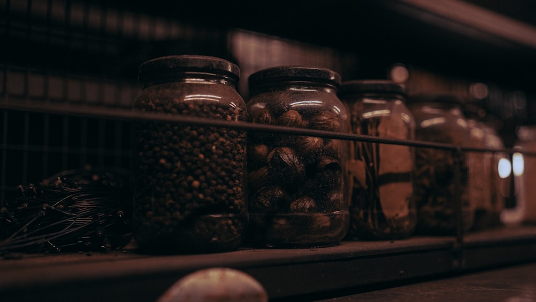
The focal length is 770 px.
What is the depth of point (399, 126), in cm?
76.2
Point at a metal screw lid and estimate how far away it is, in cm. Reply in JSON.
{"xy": [185, 65], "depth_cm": 61.7}
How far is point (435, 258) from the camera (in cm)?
72.6
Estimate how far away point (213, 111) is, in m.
0.609
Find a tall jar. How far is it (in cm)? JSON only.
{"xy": [190, 158], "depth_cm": 59.2}
